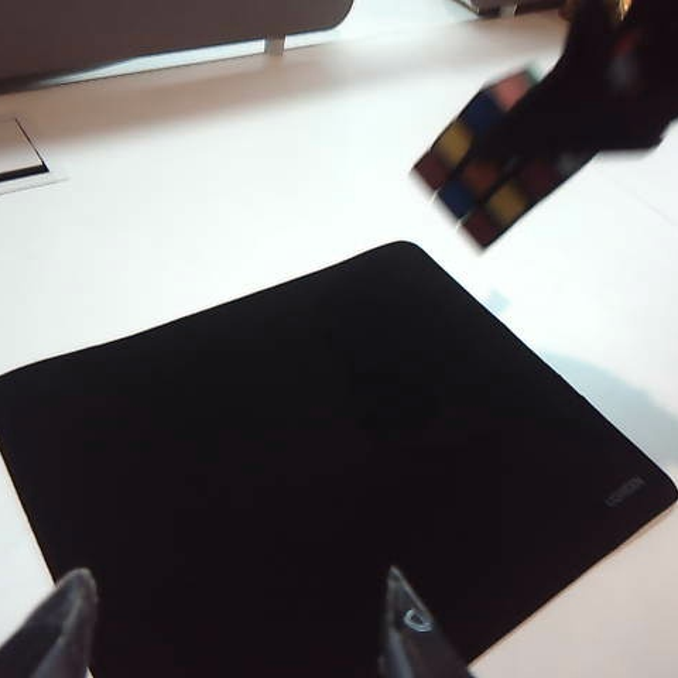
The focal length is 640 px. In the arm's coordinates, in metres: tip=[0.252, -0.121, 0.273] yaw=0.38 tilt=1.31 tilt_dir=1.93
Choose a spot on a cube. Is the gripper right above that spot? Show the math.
Cube: pixel (488, 161)
Going straight down, the gripper lands: below the picture
Error right in the picture ≈ 0.103 m
Error up in the picture ≈ 0.246 m
Picture right, in the arm's axes = (cos(yaw), sin(yaw)) = (cos(0.38), sin(0.38)) = (0.929, 0.371)
Picture up, in the arm's axes = (-sin(yaw), cos(yaw)) = (-0.371, 0.929)
Move = error right * picture right + error up * picture up = 0.103 * (0.929, 0.371) + 0.246 * (-0.371, 0.929) = (0.004, 0.267) m
Target = tip + move = (0.252, -0.121) + (0.004, 0.267) = (0.256, 0.146) m
Length of the move = sqrt(0.004^2 + 0.267^2) = 0.267 m
Lined up (within 0.02 m)? 0.267 >= 0.02, so no
